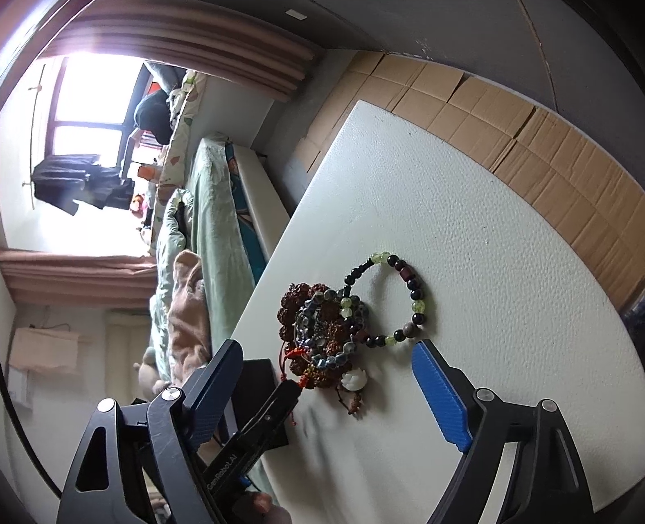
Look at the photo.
Is the point at <410, 347> farther from the camera than the point at <321, 247>, or is it the other way around?
Answer: Between the point at <410, 347> and the point at <321, 247>, the greater distance from the camera belongs to the point at <321, 247>.
Any idea how far the point at <521, 350> is from the point at <221, 360>?
Answer: Straight-line distance, the point at <521, 350> to the point at <221, 360>: 13.9 cm.
Need depth of the point at <468, 388> from the camera.
Answer: The camera sees the point at <468, 388> at a depth of 6.8 cm.
Is the point at <480, 367> out past 4 cm from the camera? Answer yes or no.
Answer: Yes
How far is the point at <221, 360> from where the picture was taken?
Answer: Looking through the camera, the point at <221, 360> is about 9.2 cm away.
How far into the scene is the point at <389, 135>, counting from the camera?
Answer: The point at <389, 135> has a depth from the camera of 17.5 cm.
what depth is the point at <521, 350> at
Answer: From where the picture was taken, the point at <521, 350> is about 8.9 cm away.
Compute the norm of the vector from the point at <480, 367> to the point at <468, 388>.
Answer: A string stretched from the point at <480, 367> to the point at <468, 388> would measure 5.3 cm.
